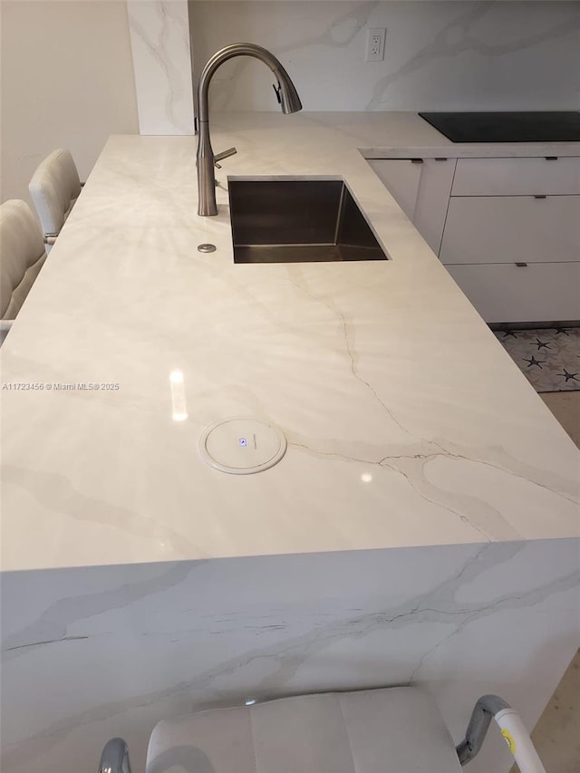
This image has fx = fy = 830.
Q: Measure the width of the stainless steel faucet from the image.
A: 0.7 feet.
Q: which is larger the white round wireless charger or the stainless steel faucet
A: The stainless steel faucet.
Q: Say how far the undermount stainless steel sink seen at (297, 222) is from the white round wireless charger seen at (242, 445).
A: 3.4 feet.
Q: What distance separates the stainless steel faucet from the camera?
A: 5.5 feet.
